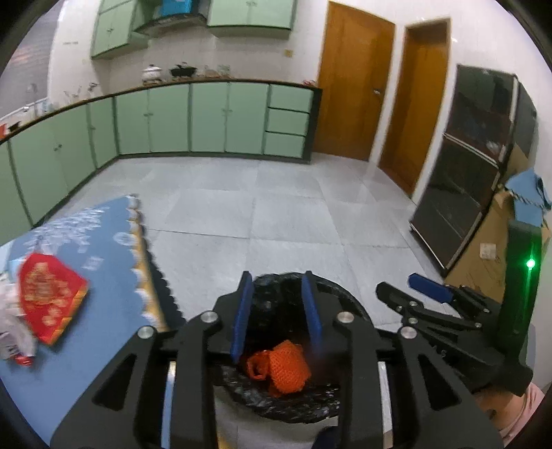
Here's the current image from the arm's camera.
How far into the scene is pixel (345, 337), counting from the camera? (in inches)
2.8in

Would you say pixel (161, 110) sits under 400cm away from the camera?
yes

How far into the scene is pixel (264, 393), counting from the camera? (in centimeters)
28.5cm

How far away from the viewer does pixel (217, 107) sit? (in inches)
66.2in

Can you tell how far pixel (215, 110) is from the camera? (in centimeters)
169.9cm

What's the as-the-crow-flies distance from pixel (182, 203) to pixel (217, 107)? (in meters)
1.046m

